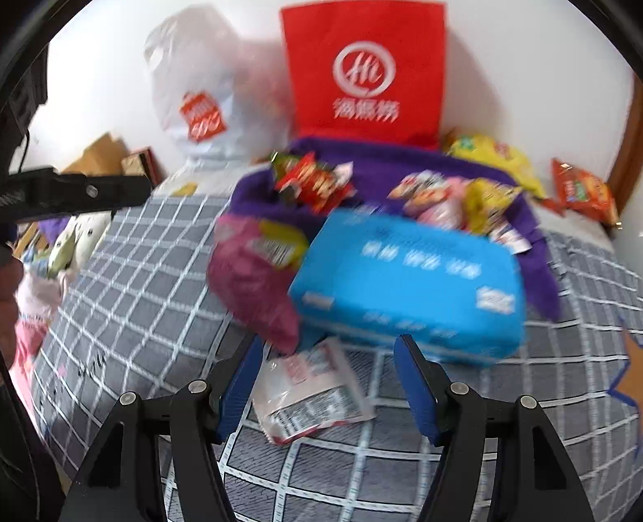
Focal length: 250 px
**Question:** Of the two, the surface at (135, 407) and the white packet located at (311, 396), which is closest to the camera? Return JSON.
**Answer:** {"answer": "surface at (135, 407)"}

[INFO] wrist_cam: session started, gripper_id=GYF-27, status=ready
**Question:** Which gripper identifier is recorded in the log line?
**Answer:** The recorded gripper identifier is GYF-27.

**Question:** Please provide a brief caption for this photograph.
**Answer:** A robotic gripper faces a checked cloth on which snack packets, a blue package and a purple container are arranged.

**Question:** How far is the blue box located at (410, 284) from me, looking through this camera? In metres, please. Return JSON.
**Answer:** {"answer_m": 0.144}

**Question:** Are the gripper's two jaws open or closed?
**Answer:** They are open.

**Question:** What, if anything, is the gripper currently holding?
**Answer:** The gripper is not holding anything.

